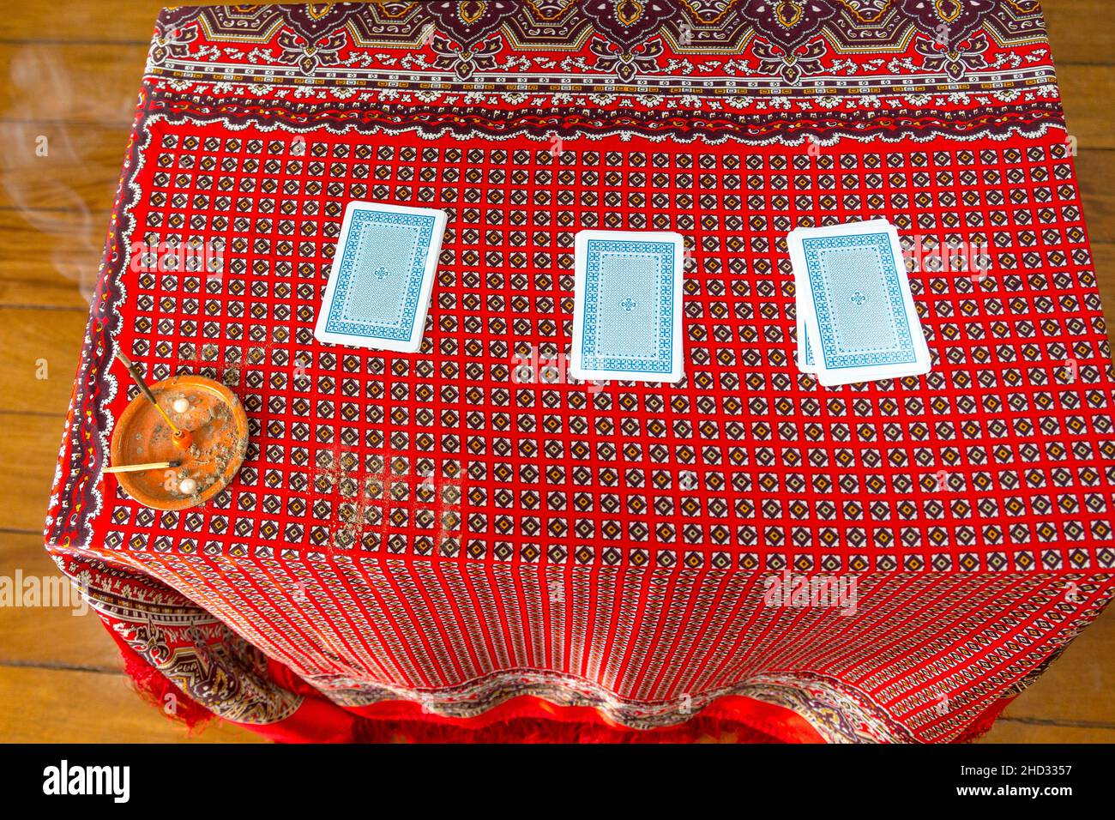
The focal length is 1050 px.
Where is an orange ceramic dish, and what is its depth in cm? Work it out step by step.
Location: (196, 459)
Edges: (125, 491), (235, 396)
Span in the image = √((235 - 125)² + (491 - 396)²) = 145 px
Physical span ≈ 8.1 cm
Depth = focal length × physical span / span in the image = 1050 × 8.1 / 145 = 58.7 cm
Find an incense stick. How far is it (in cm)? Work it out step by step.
Location: (146, 389)
Edges: (117, 348), (179, 437)
Span in the image = √((179 - 117)² + (437 - 348)²) = 108 px
Physical span ≈ 5.7 cm
Depth = focal length × physical span / span in the image = 1050 × 5.7 / 108 = 55.4 cm
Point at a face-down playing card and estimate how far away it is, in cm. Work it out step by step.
Location: (857, 304)
Edges: (828, 227), (883, 378)
Span in the image = √((883 - 828)² + (378 - 227)²) = 161 px
Physical span ≈ 9.3 cm
Depth = focal length × physical span / span in the image = 1050 × 9.3 / 161 = 60.7 cm
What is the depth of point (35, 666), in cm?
81.7
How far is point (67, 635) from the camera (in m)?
0.830
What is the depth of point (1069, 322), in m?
0.600
